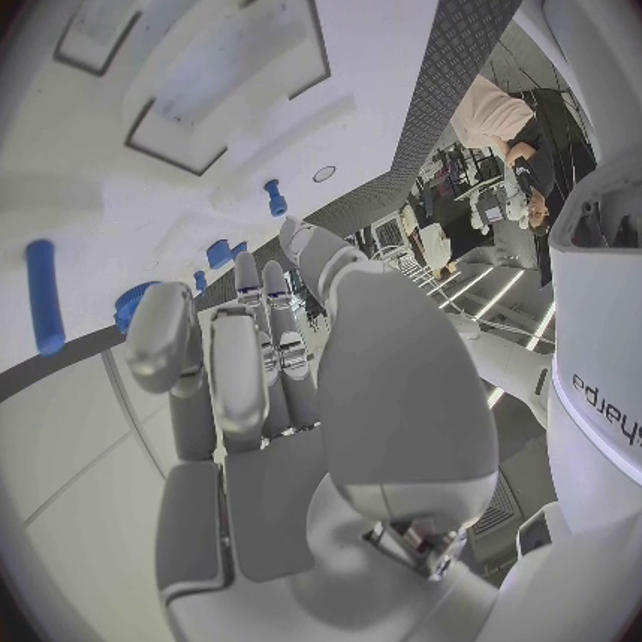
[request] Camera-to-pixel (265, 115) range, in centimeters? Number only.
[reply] 7.7
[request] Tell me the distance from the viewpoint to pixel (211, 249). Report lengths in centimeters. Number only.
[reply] 18.1
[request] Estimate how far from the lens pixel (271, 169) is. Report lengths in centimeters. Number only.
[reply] 12.3
